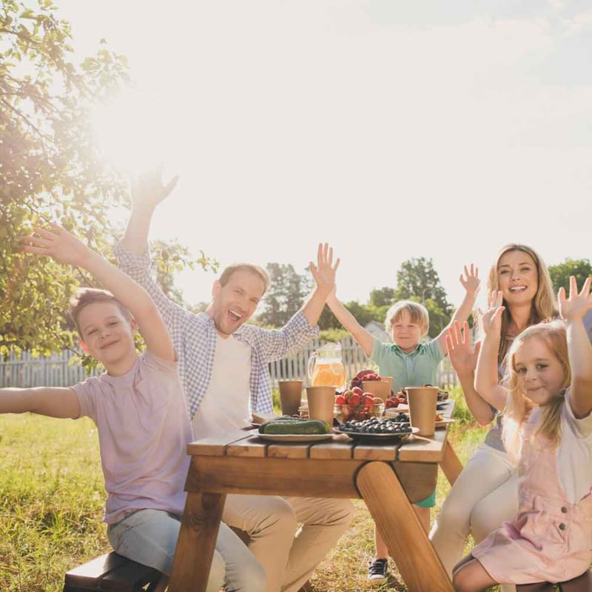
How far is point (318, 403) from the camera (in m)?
2.367
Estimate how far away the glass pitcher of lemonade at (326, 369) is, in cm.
311.7
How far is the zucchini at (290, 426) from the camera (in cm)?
209.0
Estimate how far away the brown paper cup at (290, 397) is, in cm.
279.9
